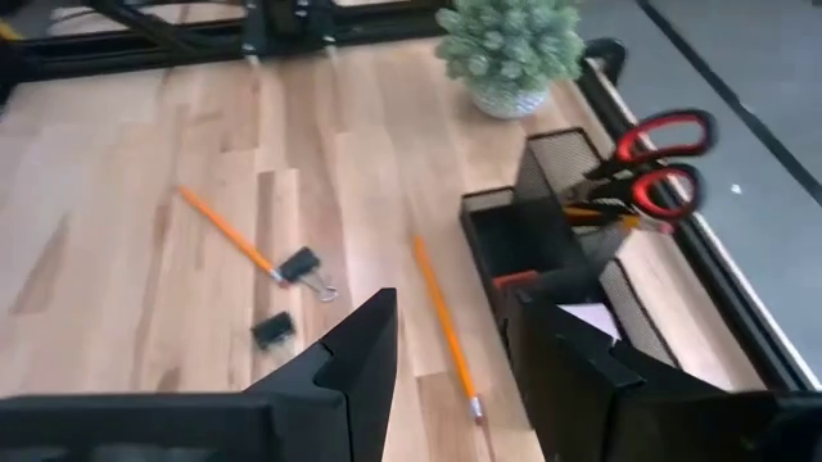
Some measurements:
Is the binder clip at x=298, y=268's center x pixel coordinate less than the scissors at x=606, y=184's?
yes
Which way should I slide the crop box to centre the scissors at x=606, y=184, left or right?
right
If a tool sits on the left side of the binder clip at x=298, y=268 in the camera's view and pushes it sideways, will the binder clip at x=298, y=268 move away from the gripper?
no
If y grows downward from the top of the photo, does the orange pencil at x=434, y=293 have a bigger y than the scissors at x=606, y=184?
yes
